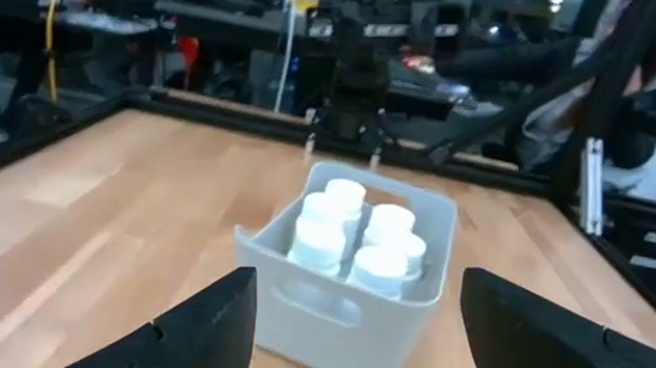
How much distance separates the camera from the spot at (x=89, y=2), in centimetres?
213.4
How far into the scene is the spot at (x=25, y=21), counting from the camera, in centimetres?
217.0
I'm wondering how far the spot at (x=228, y=350) is from the spot at (x=89, y=2). (in centimetres)
250.1
